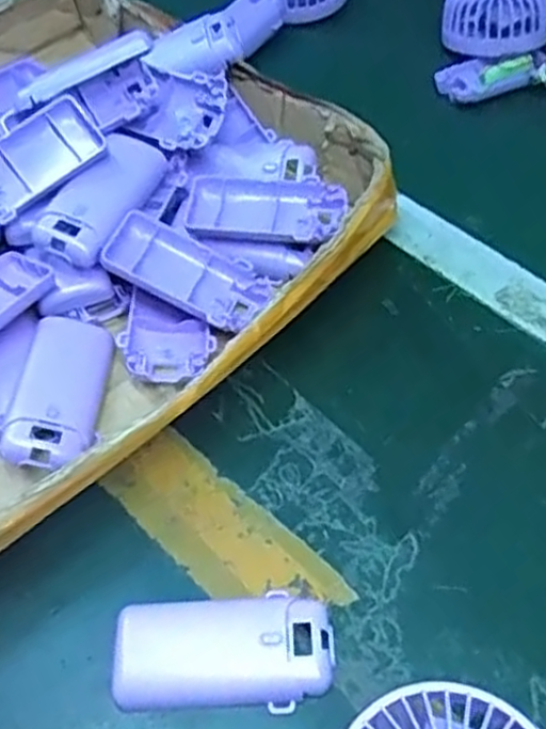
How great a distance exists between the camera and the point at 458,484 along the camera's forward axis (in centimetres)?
39.9

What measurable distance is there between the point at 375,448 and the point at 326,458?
0.027m

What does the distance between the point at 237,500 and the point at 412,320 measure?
6.22 inches

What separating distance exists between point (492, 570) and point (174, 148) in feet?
1.016

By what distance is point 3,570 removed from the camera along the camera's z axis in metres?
0.375

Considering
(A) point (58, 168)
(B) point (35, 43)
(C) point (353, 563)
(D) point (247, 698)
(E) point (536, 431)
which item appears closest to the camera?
(D) point (247, 698)

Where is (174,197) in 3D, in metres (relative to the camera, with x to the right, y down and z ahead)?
(-0.061, -0.104, 0.488)

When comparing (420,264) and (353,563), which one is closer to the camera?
(353,563)

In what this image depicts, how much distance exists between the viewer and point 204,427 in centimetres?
42.0

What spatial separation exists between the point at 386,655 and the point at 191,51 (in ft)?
1.349

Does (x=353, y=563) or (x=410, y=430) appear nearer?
(x=353, y=563)

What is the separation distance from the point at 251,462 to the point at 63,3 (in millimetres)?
423

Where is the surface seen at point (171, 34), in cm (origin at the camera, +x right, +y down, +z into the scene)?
(-7.1, -23.1, 54.8)

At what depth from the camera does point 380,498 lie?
392mm

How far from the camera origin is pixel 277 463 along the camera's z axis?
1.334ft

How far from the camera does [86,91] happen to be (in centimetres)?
48.8

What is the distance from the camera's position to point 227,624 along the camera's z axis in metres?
0.339

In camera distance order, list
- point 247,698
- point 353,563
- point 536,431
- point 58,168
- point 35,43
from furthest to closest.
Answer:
point 35,43, point 58,168, point 536,431, point 353,563, point 247,698

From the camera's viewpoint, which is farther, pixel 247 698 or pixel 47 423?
pixel 47 423

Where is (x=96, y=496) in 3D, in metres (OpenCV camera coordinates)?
(-0.089, 0.067, 0.396)

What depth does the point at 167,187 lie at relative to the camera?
1.603ft

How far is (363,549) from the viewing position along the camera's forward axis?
37.6cm

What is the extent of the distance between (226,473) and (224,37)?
31.5 centimetres
